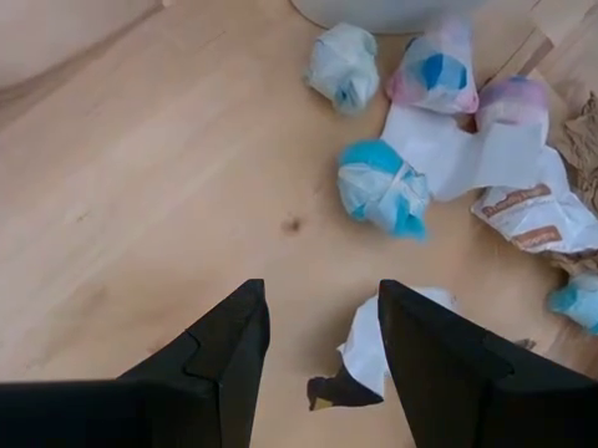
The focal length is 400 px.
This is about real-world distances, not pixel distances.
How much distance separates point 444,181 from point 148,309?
0.191 m

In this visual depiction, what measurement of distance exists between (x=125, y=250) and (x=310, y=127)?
123 mm

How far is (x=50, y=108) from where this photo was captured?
7.73 inches

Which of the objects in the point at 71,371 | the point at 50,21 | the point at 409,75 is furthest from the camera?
the point at 409,75

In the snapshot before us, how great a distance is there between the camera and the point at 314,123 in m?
0.240

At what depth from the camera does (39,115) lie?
19.4 cm

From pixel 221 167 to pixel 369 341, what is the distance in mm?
118

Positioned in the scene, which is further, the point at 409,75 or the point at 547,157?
the point at 547,157

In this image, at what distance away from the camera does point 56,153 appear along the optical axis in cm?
19.4

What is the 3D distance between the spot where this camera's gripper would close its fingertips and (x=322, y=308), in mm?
116

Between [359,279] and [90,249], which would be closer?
[90,249]

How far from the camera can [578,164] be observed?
11.38 inches

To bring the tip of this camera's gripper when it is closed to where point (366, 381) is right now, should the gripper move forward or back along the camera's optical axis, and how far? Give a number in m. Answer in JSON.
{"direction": "forward", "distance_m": 0.078}

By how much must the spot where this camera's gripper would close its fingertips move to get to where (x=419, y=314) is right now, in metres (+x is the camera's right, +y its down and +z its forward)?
(0.017, -0.002, -0.028)

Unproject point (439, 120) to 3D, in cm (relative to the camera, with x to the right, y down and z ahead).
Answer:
(9.1, -6.8, 26.6)

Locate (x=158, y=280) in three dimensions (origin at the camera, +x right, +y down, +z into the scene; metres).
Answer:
(-0.070, 0.028, 0.199)

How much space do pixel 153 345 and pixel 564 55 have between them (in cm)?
35.5

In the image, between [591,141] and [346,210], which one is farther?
[591,141]

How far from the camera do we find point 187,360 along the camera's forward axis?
0.202 feet

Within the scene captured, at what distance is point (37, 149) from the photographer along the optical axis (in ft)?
0.629

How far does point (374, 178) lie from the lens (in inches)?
8.36

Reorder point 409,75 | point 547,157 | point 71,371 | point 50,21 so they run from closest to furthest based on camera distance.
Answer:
point 71,371, point 50,21, point 409,75, point 547,157

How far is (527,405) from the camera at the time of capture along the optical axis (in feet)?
0.166

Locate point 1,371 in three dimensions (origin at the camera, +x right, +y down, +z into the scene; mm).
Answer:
(-132, 66, 173)

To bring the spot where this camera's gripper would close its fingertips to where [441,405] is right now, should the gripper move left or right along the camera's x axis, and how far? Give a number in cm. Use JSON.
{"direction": "right", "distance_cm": 1.8}

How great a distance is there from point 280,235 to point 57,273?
11.1 centimetres

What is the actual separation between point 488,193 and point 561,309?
0.088m
